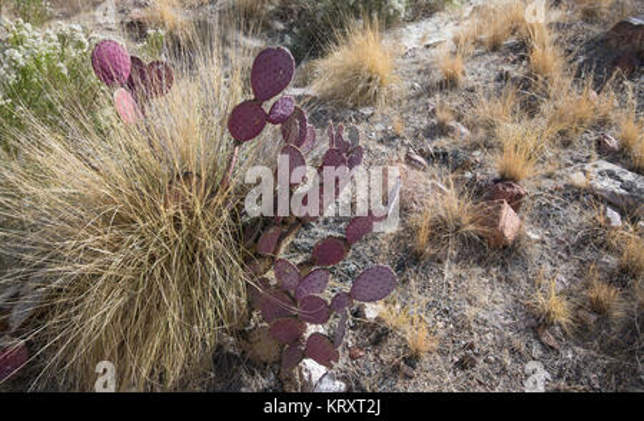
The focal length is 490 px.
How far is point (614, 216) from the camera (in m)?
2.382
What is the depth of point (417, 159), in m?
2.793
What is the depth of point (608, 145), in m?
2.794
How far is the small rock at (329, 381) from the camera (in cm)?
185.2
